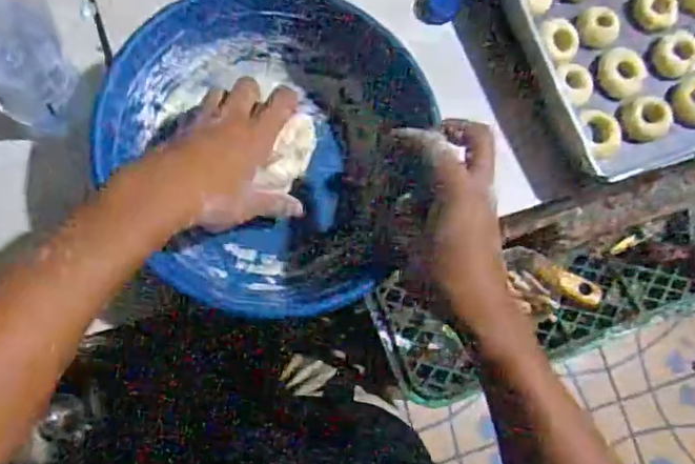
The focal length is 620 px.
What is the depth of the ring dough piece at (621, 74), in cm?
58.7
